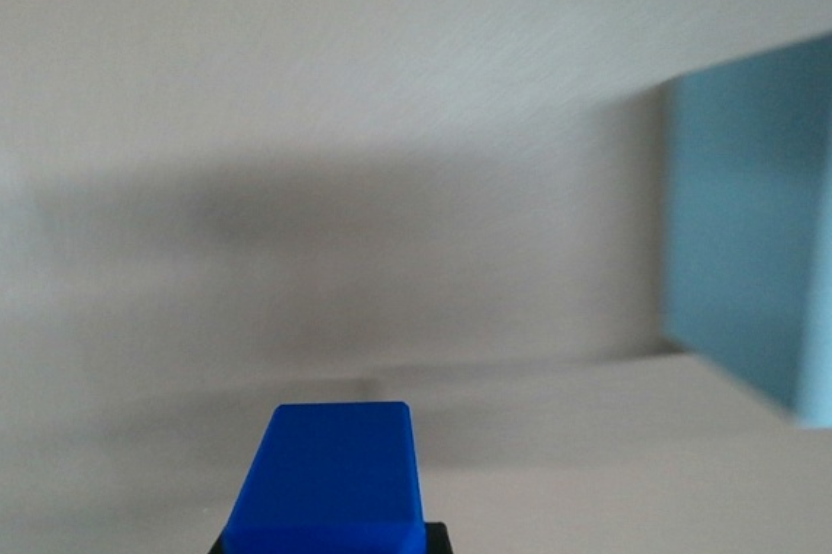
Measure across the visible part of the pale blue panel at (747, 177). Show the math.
Physical size ~ 8.5 cm
Edges: (747, 58), (747, 383)
Size in pixels = 383 - 58 = 325 px
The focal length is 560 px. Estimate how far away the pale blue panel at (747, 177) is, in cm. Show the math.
Depth = focal length * physical size / size in pixels = 560 * 8.5 / 325 = 14.6 cm
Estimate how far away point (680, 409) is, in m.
0.221
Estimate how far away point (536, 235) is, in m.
0.202
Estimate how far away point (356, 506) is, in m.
0.125
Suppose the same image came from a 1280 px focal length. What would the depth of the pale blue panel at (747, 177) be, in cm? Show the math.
Depth = focal length * physical size / size in pixels = 1280 * 8.5 / 325 = 33.5 cm
